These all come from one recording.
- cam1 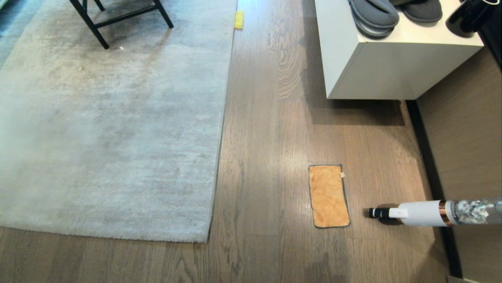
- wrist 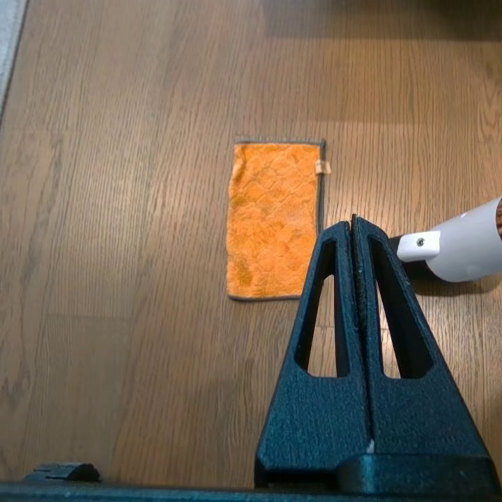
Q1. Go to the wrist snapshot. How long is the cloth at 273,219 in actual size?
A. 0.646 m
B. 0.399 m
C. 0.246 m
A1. C

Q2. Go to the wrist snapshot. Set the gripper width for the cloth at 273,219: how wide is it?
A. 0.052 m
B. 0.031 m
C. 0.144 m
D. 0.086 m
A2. C

